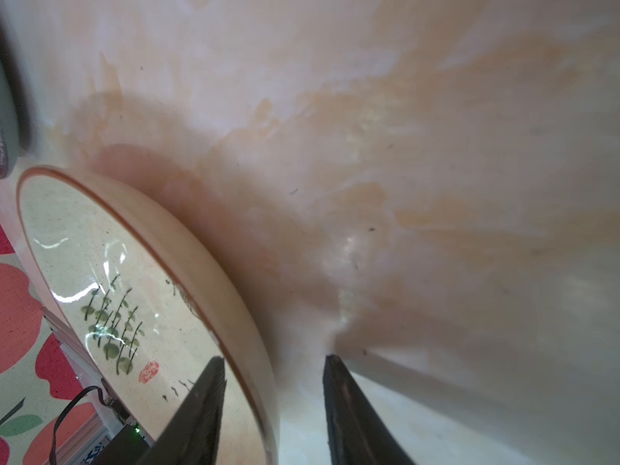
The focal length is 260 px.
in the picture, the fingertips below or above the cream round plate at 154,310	below
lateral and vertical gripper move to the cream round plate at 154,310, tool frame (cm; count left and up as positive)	8, -4
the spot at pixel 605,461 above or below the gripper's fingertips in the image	below
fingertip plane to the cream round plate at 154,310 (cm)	7
